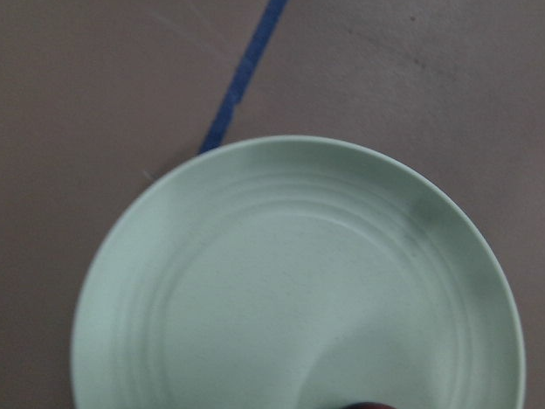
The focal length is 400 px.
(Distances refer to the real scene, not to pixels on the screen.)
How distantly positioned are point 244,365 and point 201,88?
0.527ft

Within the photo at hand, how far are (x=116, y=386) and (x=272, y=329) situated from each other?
87mm

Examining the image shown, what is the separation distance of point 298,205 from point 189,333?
94 mm

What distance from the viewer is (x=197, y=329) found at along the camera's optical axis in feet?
0.743

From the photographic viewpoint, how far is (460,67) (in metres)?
0.235

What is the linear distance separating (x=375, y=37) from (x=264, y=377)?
205 millimetres

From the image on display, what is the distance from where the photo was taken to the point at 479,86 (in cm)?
23.5

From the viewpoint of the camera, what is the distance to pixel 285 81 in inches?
9.31

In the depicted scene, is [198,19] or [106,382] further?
[198,19]

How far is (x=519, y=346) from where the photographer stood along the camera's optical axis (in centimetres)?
20.1

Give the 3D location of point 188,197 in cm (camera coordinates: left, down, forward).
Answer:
(4.5, -0.3, 21.5)

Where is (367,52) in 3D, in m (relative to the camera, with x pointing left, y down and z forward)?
(-0.055, -0.089, 0.236)

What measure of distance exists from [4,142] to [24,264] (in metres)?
0.073

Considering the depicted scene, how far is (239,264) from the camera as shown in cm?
22.8

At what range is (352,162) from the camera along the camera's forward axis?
0.692ft

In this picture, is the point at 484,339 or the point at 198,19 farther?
the point at 198,19

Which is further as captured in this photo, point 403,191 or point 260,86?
point 260,86

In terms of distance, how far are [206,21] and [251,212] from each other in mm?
116

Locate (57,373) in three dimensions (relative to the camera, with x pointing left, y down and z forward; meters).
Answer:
(0.125, 0.098, 0.233)

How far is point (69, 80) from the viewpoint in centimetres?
23.8

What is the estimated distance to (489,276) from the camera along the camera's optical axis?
0.205 m
